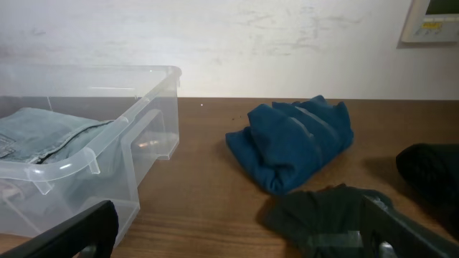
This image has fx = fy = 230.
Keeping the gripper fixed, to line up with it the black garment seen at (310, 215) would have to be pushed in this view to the left.
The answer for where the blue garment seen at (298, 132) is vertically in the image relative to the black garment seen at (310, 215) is up.
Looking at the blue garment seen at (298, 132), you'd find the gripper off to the left in this shot.
